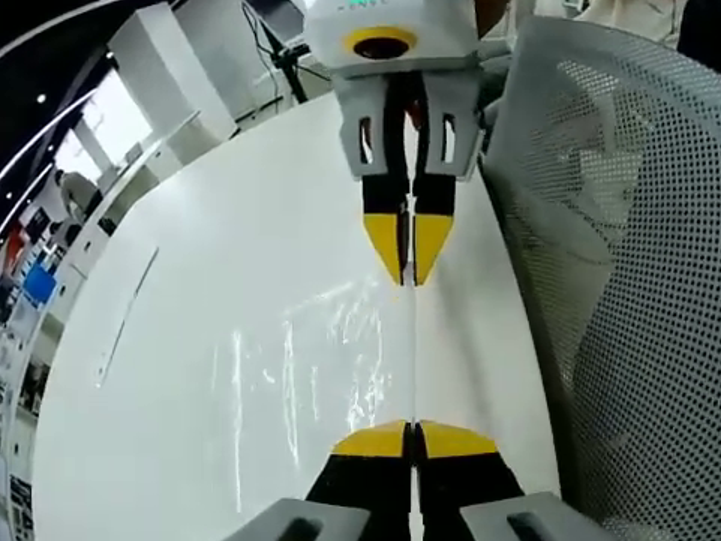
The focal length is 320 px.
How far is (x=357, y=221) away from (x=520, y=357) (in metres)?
0.210

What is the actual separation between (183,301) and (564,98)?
462 mm

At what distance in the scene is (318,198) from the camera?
385 millimetres

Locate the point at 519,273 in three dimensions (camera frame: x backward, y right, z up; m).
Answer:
(-0.227, 0.124, -0.002)

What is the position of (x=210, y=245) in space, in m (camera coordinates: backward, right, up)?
(-0.439, -0.227, 0.038)

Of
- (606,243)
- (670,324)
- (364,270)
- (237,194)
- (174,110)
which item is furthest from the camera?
(174,110)

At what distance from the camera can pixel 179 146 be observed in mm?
3109

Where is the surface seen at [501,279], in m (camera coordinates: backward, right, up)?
(-0.214, 0.101, -0.006)

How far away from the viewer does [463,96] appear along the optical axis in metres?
0.141

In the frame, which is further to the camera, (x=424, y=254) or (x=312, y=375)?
(x=312, y=375)

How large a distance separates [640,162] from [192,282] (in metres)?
0.478

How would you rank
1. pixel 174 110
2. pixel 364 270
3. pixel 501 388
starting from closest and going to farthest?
pixel 501 388
pixel 364 270
pixel 174 110

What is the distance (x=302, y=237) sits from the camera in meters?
0.346

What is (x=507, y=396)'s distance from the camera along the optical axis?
0.163 m

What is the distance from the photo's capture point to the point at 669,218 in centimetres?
9.3

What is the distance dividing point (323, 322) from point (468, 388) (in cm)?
12.9

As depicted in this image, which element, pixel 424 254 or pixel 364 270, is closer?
pixel 424 254

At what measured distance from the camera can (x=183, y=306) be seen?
14.57 inches

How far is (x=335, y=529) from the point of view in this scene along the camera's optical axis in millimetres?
48

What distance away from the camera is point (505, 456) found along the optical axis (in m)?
0.141

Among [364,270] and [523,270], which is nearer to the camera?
[523,270]

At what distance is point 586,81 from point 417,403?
0.237 m

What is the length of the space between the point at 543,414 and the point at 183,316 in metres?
0.391
